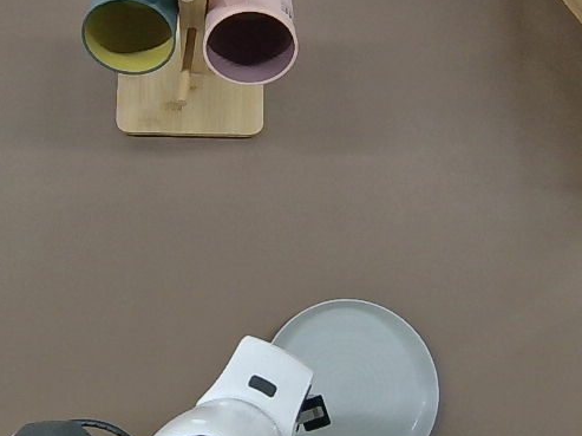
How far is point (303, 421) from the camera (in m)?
0.725
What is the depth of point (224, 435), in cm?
51.0
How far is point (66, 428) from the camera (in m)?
0.571
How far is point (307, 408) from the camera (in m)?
0.730
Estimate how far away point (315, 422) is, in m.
0.727
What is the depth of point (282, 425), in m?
0.619
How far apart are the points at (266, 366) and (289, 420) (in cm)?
4.4
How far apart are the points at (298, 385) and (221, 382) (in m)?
0.059
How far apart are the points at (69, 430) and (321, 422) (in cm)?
25.0
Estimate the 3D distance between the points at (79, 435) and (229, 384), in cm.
12.2
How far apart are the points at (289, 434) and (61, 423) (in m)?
0.170
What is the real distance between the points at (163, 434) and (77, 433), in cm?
8.9
